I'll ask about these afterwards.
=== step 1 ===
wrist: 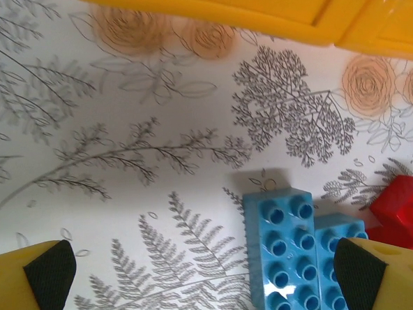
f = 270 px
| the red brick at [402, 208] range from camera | 15.6 cm |
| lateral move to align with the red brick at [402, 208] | 11.7 cm to the right |
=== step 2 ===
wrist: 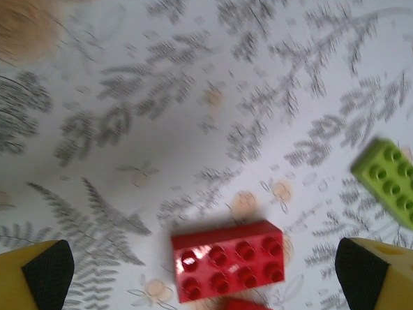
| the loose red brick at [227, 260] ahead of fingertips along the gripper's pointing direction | 3.8 cm |
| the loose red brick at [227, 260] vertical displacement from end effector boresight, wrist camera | 4.6 cm down |
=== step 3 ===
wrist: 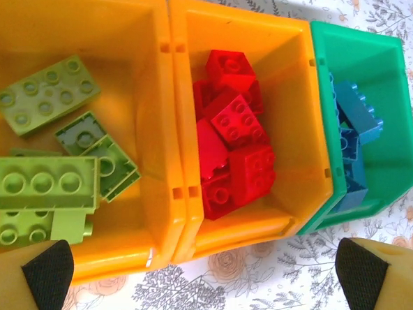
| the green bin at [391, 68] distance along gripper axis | 20.6 cm |
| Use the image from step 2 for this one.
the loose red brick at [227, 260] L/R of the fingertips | right |
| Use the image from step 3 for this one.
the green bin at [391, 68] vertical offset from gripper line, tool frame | 3.0 cm up |
